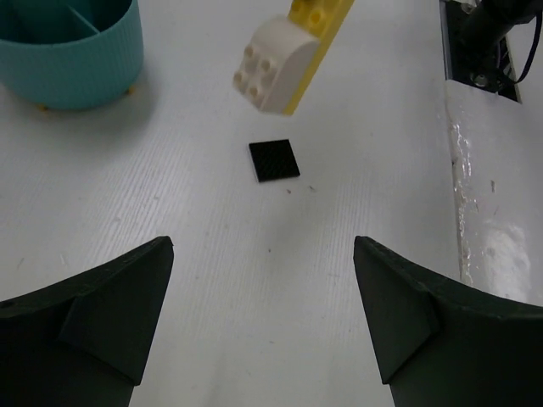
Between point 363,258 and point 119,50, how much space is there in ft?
0.958

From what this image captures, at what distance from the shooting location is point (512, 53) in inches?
21.96

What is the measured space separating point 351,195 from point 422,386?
30.4cm

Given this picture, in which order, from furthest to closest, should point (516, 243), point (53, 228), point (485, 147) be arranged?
1. point (485, 147)
2. point (516, 243)
3. point (53, 228)

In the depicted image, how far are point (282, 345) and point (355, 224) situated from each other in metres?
0.149

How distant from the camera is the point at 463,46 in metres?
0.526

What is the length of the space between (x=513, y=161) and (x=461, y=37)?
0.733 feet

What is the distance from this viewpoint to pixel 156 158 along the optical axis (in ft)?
1.127

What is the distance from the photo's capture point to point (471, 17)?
508 millimetres

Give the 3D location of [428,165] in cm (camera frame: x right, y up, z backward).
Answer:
(19.6, 5.4, -42.1)

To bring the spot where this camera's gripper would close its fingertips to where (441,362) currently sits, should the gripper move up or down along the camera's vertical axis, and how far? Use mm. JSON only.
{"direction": "down", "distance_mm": 18}

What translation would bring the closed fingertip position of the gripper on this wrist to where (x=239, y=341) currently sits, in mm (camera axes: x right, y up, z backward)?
(-24, -101, -141)

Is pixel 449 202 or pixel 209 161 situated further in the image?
pixel 449 202

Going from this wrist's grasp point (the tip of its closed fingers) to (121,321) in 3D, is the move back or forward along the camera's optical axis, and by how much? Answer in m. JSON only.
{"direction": "back", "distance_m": 0.047}

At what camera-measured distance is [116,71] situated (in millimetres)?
314

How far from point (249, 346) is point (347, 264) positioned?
12.7 centimetres

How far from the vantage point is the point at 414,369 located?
0.087 metres

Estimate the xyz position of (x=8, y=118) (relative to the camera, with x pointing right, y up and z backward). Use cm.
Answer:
(-26.4, 8.9, -32.7)

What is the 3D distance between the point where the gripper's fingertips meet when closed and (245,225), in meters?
0.187

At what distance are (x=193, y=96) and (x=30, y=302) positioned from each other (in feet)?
1.131

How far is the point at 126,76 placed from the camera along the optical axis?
33.1 cm

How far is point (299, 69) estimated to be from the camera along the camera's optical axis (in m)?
0.193

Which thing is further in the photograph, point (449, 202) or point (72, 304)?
point (449, 202)

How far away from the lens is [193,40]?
42.1 centimetres

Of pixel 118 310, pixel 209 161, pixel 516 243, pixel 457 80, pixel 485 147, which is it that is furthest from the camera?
pixel 457 80

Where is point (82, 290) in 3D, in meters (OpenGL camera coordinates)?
(-0.051, -0.022, -0.088)

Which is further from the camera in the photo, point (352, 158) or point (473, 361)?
point (352, 158)
